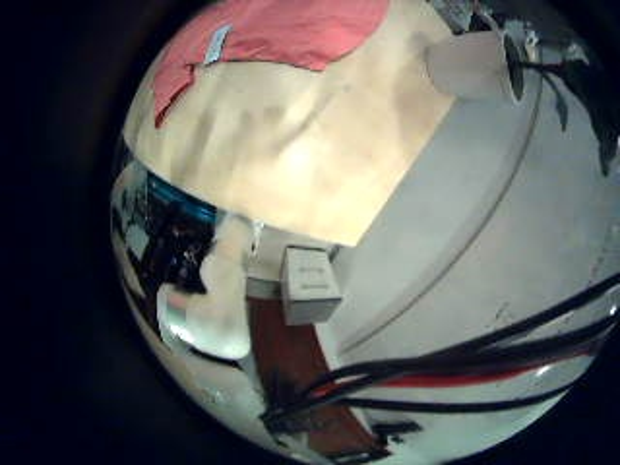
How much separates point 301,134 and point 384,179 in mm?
232

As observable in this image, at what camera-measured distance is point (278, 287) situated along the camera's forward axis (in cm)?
127.2

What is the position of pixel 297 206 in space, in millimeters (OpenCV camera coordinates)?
(-175, 4, 318)

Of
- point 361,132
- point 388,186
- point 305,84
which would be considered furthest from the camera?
point 388,186

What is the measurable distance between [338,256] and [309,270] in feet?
0.958

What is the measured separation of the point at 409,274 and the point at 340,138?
2.491 feet

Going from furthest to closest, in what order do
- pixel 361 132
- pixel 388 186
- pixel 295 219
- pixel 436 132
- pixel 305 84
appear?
pixel 436 132
pixel 388 186
pixel 295 219
pixel 361 132
pixel 305 84

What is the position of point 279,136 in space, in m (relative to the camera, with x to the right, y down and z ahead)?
(-0.176, -0.130, 0.233)

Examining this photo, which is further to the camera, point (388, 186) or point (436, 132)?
point (436, 132)

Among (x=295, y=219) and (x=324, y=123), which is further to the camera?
(x=295, y=219)

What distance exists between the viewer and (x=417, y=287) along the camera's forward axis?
0.698 meters

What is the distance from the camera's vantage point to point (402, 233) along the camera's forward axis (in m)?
0.873

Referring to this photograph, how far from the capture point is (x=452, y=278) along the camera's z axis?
58.6 cm

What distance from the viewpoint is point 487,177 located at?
1.979 feet

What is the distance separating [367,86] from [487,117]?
84.8 cm

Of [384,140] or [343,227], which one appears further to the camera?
[343,227]

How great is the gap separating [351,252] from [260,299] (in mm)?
1074

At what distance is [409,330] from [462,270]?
43.8 cm

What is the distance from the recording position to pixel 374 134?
31.7 centimetres

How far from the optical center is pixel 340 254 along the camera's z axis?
122.8 centimetres

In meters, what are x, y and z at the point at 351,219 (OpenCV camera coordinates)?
(-0.057, 0.043, 0.407)

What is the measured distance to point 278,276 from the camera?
1.263 metres

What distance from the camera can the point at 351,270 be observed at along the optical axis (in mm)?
1076
